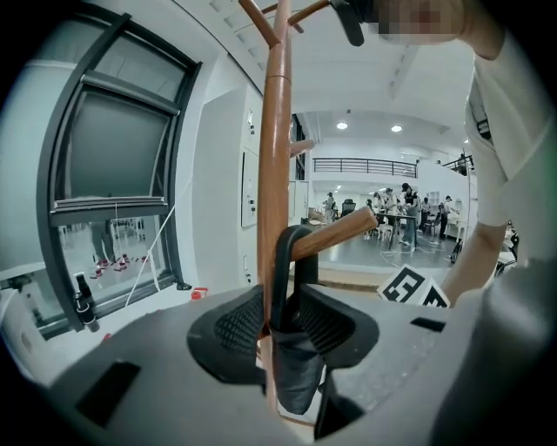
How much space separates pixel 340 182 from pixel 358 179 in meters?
0.937

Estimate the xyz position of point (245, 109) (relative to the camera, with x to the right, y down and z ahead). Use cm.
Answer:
(-19.4, -66.2, 61.9)

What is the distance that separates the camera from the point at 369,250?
2.322 m

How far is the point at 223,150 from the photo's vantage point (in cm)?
68.1

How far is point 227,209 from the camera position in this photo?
2.309 ft

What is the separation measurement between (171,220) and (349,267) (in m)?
2.156

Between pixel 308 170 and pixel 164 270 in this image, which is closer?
pixel 164 270

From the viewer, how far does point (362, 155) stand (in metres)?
5.818

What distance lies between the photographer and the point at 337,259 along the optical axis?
200.7 centimetres

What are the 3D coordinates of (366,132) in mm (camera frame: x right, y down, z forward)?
(4503, -4585, 5236)

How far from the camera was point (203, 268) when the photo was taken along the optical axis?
0.846 metres

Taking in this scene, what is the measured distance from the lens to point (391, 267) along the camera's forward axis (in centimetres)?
146.4

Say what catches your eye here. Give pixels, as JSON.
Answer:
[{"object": "peg", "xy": [335, 236]}, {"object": "umbrella", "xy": [296, 375]}]

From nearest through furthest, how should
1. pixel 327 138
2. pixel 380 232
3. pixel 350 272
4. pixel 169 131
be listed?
pixel 169 131 < pixel 350 272 < pixel 380 232 < pixel 327 138

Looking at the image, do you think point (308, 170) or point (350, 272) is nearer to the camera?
point (350, 272)

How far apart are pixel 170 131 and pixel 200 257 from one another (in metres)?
1.054

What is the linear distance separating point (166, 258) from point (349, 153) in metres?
8.039

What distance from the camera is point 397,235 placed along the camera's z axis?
3031 millimetres
